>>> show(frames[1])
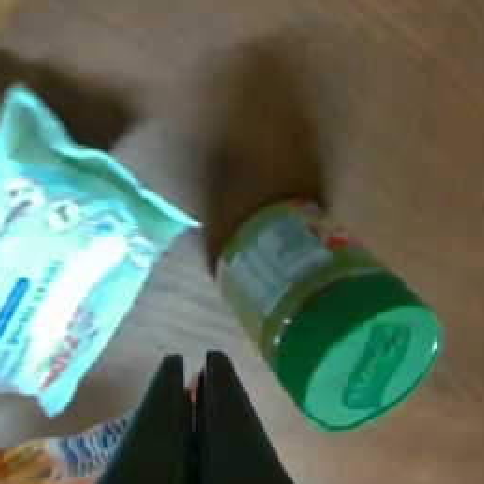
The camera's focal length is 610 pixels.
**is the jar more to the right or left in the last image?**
Right.

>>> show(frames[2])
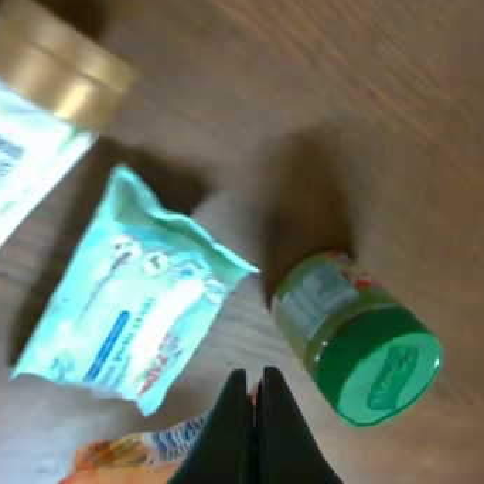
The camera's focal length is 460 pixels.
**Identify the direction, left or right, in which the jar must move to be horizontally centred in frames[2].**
Left.

